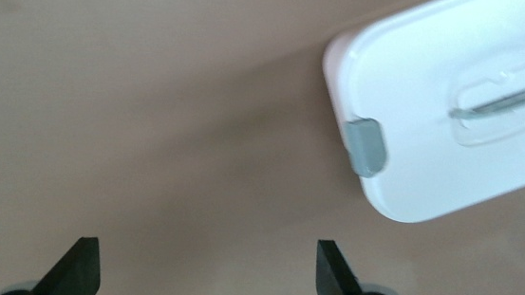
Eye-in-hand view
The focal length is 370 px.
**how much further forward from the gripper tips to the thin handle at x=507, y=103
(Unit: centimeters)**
23.3

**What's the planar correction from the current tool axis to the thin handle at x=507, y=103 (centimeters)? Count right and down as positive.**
(30.5, -4.7)

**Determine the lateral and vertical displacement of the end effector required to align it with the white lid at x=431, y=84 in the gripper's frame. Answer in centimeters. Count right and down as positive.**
(21.6, -6.8)

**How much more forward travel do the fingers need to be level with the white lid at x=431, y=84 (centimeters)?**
22.2

